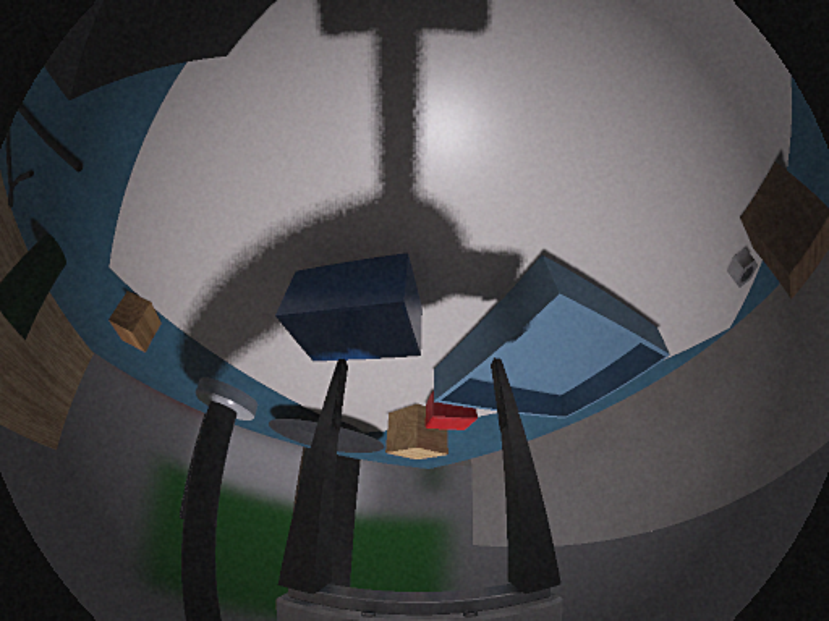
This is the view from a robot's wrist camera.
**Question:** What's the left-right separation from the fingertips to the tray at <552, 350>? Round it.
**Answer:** Right: 10 centimeters

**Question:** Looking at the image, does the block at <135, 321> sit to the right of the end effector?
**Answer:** Nope

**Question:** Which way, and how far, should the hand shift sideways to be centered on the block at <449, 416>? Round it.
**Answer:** Right: 3 centimeters

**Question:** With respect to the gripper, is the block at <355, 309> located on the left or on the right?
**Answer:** Left

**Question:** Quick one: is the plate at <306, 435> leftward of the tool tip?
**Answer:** Yep

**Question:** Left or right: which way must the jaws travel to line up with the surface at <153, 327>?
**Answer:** Left

